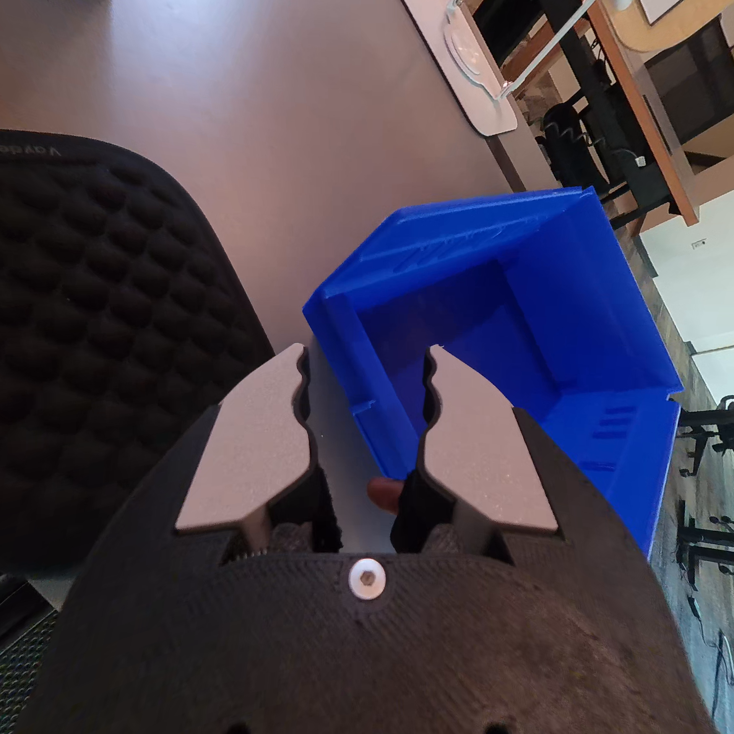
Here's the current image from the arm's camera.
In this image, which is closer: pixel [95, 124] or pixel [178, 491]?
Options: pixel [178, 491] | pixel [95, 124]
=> pixel [178, 491]
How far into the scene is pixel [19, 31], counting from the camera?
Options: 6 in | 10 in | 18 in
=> 6 in
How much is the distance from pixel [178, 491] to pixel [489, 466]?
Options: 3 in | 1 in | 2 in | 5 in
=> 3 in
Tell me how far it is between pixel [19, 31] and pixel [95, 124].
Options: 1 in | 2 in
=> 2 in
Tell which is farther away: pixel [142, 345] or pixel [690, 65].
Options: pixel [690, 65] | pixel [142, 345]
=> pixel [690, 65]
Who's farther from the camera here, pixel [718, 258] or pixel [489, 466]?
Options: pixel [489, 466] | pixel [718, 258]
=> pixel [718, 258]
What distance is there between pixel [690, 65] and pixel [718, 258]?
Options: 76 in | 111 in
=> 111 in
